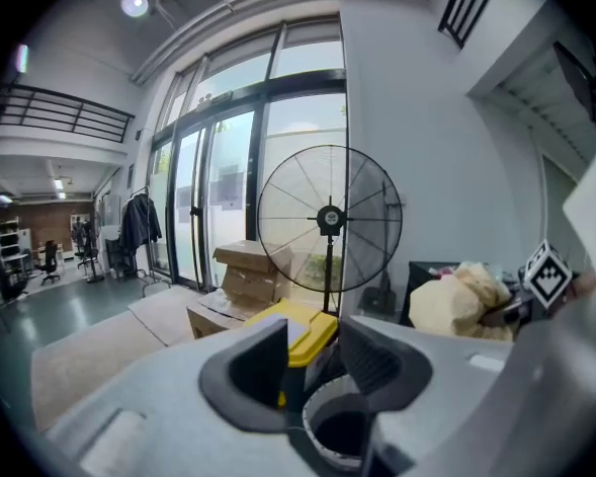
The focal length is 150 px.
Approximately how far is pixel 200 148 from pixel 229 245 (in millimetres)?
1532

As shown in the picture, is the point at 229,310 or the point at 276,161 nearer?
the point at 229,310

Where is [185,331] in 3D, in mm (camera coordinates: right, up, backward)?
(-1077, -867, -1145)

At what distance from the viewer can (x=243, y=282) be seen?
1.130m

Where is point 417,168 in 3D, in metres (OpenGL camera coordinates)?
(0.845, 0.512, -0.870)

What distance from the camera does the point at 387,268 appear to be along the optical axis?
1.011 m

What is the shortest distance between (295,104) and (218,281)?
7.512ft

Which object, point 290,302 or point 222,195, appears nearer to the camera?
point 290,302

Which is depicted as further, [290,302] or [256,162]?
[256,162]

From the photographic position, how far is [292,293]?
4.998 ft

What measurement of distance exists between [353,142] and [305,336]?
49.17 inches

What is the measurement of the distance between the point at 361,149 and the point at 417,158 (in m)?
0.419

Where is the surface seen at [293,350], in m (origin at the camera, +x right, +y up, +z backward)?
(-0.021, -0.436, -0.514)

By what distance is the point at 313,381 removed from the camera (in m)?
0.599

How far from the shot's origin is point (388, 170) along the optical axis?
3.072 ft

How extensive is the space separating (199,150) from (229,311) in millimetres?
2042

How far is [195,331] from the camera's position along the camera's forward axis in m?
0.850

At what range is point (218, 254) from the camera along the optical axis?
3.730 ft

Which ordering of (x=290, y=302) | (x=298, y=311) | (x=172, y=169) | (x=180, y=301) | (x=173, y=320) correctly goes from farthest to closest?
(x=172, y=169) → (x=180, y=301) → (x=173, y=320) → (x=290, y=302) → (x=298, y=311)

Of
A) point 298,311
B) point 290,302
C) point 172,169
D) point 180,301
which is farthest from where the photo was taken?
point 172,169

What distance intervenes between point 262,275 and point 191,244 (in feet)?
4.922

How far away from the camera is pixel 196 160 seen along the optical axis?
68.66 inches

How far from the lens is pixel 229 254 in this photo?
1104 mm
